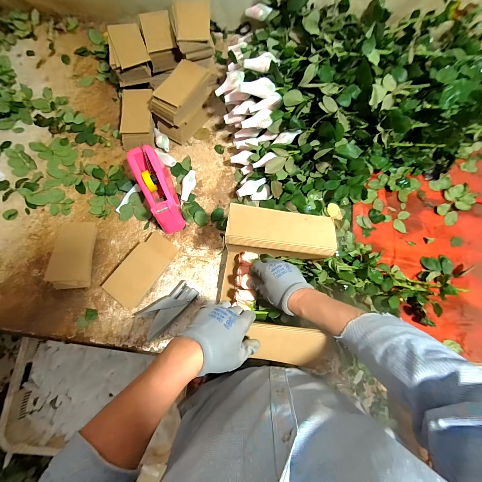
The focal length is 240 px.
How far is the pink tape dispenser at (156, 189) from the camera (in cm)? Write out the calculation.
Edges: (138, 147), (179, 231)
Real span: about 23.6 cm
Span in the image = sqrt((179 - 138)^2 + (231 - 147)^2) = 93 px
Distance = focal length * real span / span in the image = 240 * 23.6 / 93 = 60.9 cm
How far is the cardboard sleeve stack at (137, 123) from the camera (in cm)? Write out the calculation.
Edges: (136, 89), (137, 147)
Real span: about 16.3 cm
Span in the image = sqrt((137 - 136)^2 + (147 - 89)^2) = 58 px
Distance = focal length * real span / span in the image = 240 * 16.3 / 58 = 67.4 cm
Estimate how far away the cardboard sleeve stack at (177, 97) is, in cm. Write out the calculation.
Edges: (211, 71), (159, 129)
Real span: about 21.5 cm
Span in the image = sqrt((211 - 159)^2 + (129 - 71)^2) = 78 px
Distance = focal length * real span / span in the image = 240 * 21.5 / 78 = 66.2 cm
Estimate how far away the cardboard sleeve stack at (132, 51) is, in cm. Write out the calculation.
Edges: (126, 23), (132, 86)
Real span: about 17.8 cm
Span in the image = sqrt((132 - 126)^2 + (86 - 23)^2) = 63 px
Distance = focal length * real span / span in the image = 240 * 17.8 / 63 = 67.8 cm
